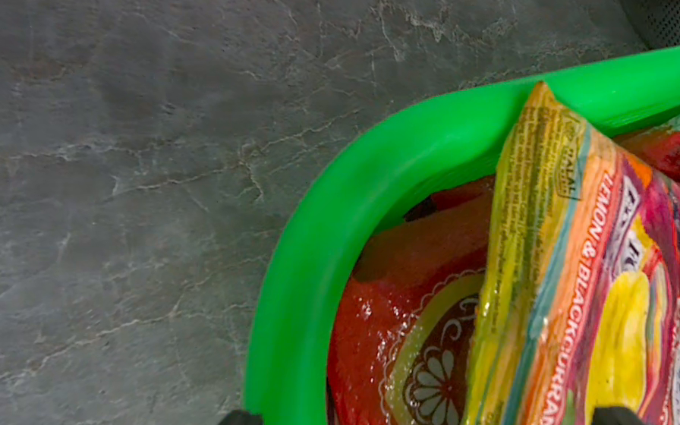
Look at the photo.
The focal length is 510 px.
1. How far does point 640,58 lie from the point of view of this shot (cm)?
16.3 centimetres
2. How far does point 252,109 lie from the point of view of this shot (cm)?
20.7 centimetres
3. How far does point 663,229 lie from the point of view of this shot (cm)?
16.4 centimetres
